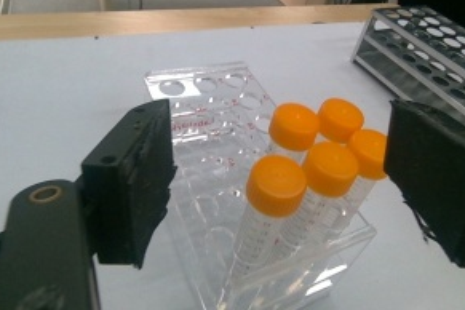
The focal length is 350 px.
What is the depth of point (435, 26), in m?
0.397
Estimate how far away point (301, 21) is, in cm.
56.0
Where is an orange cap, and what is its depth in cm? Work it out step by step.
Pixel: (275, 184)
Endpoints: (267, 213), (285, 156)
Size in the image = √((285 − 267)² + (213 − 156)²) = 60 px
Actual size ≈ 2.2 cm
Distance = focal length × actual size / size in the image = 350 × 2.2 / 60 = 12.8 cm
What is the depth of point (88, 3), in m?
1.855
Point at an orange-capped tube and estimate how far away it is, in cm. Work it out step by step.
Pixel: (339, 114)
Endpoints: (322, 104), (351, 133)
Size in the image = √((351 − 322)² + (133 − 104)²) = 41 px
Actual size ≈ 1.9 cm
Distance = focal length × actual size / size in the image = 350 × 1.9 / 41 = 16.2 cm
